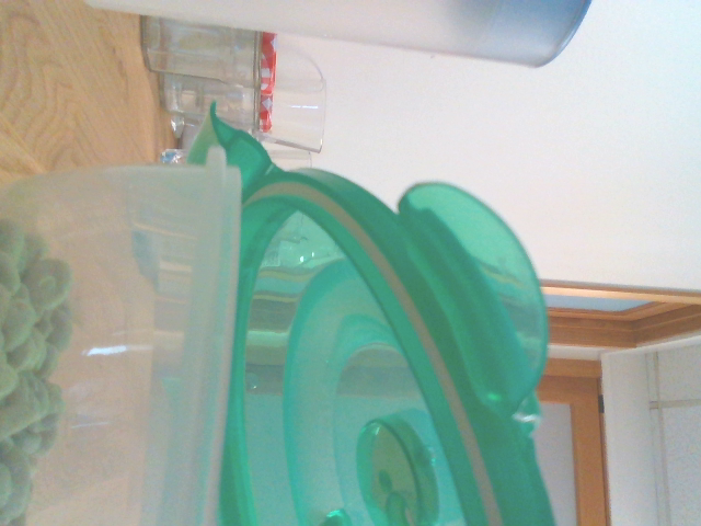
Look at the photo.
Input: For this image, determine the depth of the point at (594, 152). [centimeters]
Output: 85.8 cm, roughly.
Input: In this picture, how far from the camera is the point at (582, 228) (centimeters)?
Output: The point at (582, 228) sits about 102.4 cm away.
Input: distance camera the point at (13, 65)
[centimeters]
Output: 28.1 cm or so.
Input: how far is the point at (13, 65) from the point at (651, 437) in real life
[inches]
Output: About 125.9 in, straight-line.
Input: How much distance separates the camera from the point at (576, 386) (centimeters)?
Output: Estimated at 309.8 cm.
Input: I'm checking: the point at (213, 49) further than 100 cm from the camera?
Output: no
